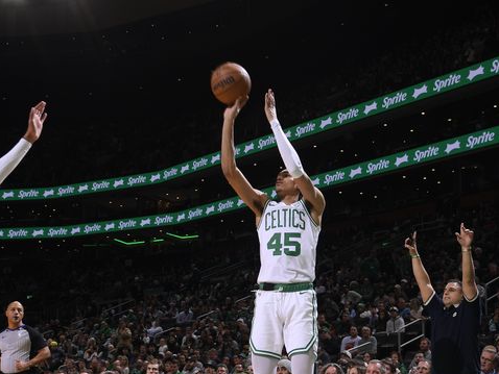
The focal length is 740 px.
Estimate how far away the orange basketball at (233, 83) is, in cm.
502.3
